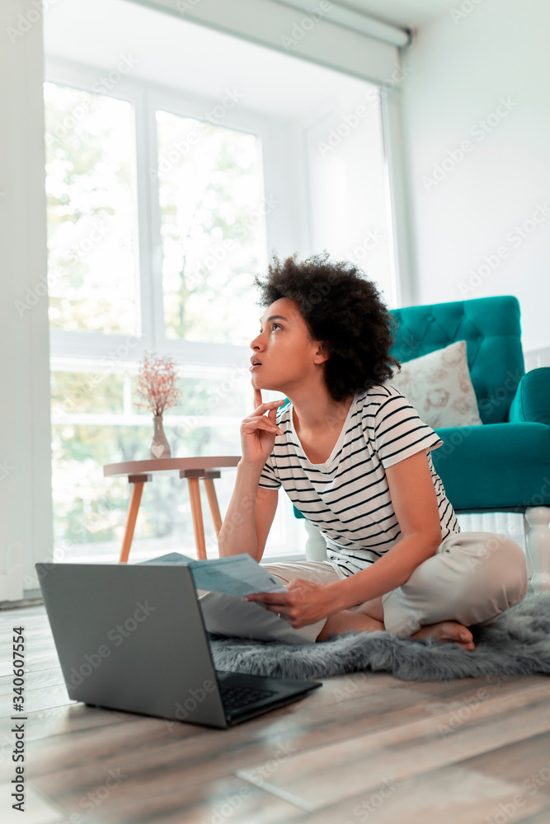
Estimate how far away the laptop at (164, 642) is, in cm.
89.4
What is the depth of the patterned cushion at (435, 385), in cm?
234.8
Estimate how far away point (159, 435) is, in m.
2.715
